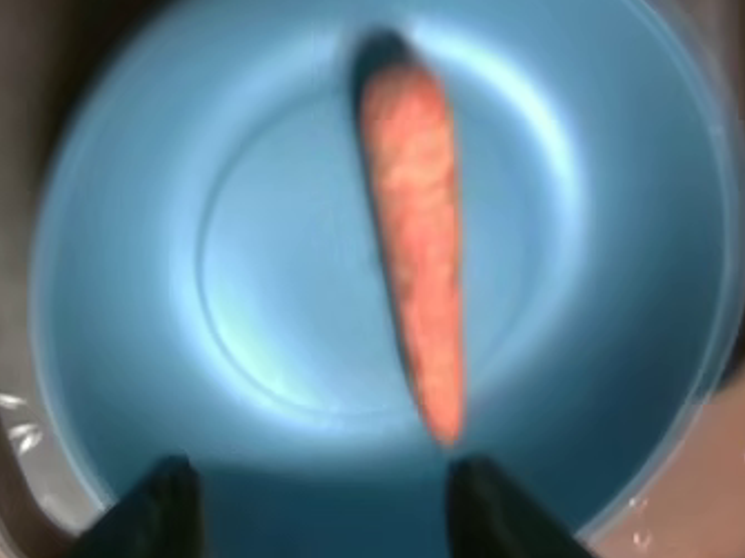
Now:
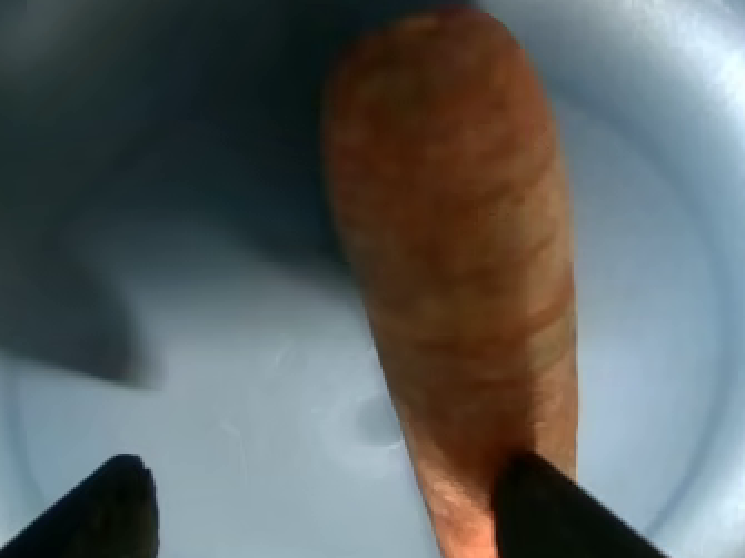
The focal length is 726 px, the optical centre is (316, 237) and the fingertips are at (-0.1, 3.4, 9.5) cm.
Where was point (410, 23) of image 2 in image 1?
[393, 66]
